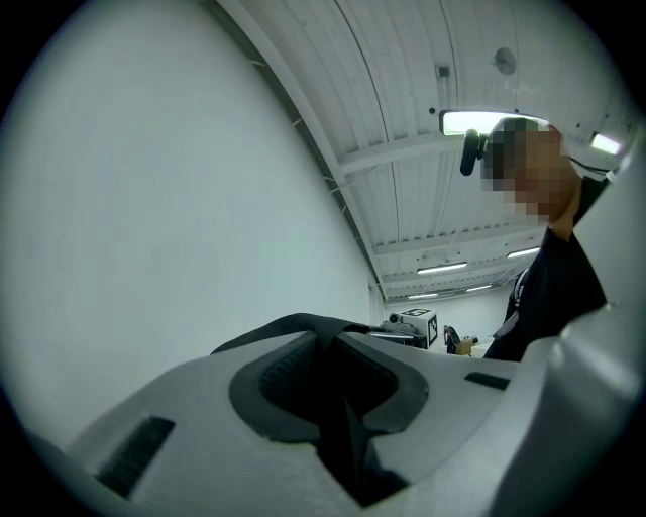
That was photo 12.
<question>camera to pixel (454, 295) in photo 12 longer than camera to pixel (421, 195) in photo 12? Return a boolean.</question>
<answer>true</answer>
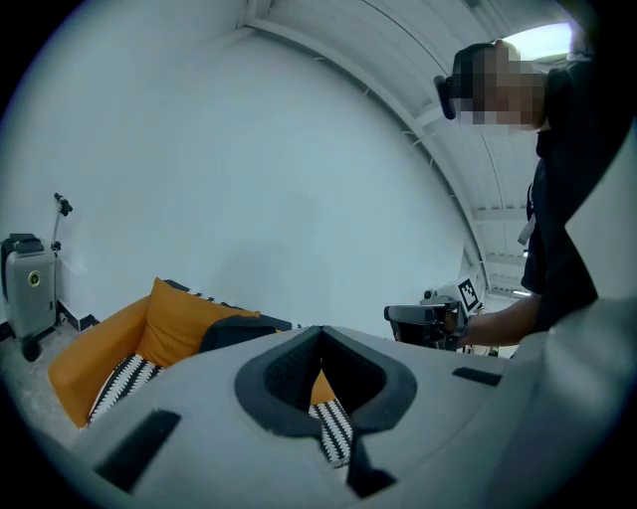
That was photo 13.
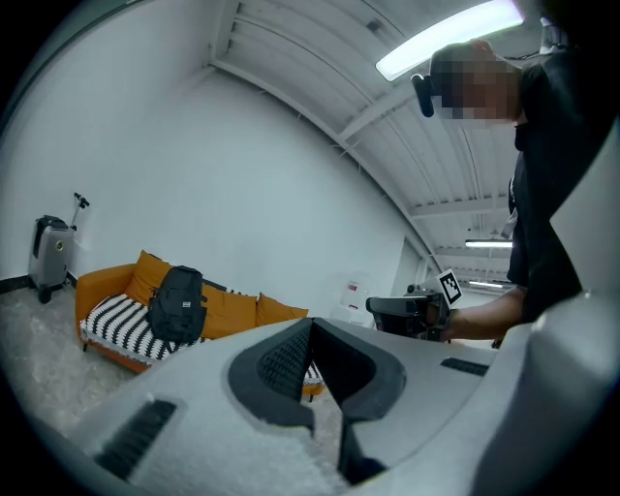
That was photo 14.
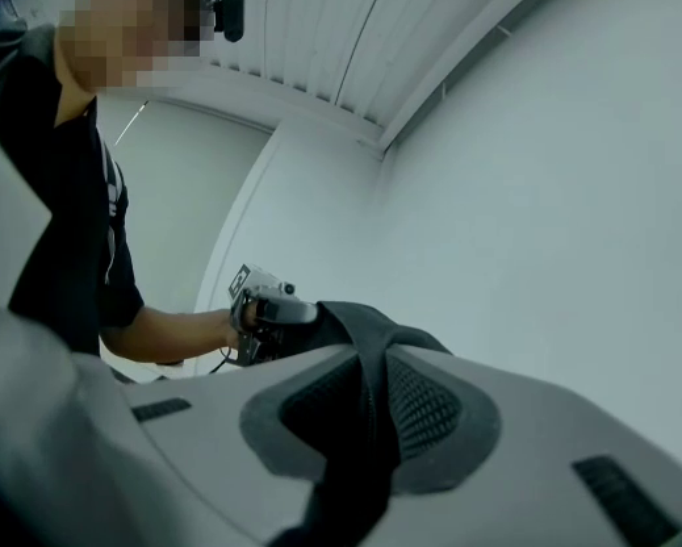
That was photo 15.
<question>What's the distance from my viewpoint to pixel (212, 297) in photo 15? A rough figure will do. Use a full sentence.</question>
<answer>Seen from the camera, pixel (212, 297) in photo 15 lies at a depth of 1.3 metres.</answer>
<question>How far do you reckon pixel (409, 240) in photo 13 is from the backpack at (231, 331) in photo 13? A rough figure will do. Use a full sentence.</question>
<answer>The 3D distance between pixel (409, 240) in photo 13 and the backpack at (231, 331) in photo 13 comes to 1.5 metres.</answer>
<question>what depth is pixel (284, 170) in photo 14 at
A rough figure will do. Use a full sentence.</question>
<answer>The photo places pixel (284, 170) in photo 14 at a depth of 1.4 metres.</answer>
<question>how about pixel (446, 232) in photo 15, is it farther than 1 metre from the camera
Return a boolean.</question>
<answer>false</answer>
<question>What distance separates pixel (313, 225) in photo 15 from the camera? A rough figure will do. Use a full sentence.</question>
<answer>The camera's distance to pixel (313, 225) in photo 15 comes out to 1.5 metres.</answer>
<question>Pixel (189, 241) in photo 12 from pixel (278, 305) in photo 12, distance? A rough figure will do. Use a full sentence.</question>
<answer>Pixel (189, 241) in photo 12 and pixel (278, 305) in photo 12 are 0.4 metres apart.</answer>
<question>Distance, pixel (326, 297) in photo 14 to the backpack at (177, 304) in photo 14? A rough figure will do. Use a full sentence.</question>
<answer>Between pixel (326, 297) in photo 14 and the backpack at (177, 304) in photo 14, the distance is 1.5 metres.</answer>
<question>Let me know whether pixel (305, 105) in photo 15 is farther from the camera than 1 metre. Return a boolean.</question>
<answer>true</answer>
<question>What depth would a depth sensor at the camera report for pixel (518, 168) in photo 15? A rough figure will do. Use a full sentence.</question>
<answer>Pixel (518, 168) in photo 15 lies at roughly 0.4 metres from the camera.</answer>
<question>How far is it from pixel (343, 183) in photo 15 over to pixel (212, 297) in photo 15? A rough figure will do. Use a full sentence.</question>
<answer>The straight-line distance between pixel (343, 183) in photo 15 and pixel (212, 297) in photo 15 is 1.3 metres.</answer>
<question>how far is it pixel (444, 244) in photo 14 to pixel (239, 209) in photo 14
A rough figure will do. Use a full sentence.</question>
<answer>The distance separating pixel (444, 244) in photo 14 and pixel (239, 209) in photo 14 is roughly 4.3 metres.</answer>
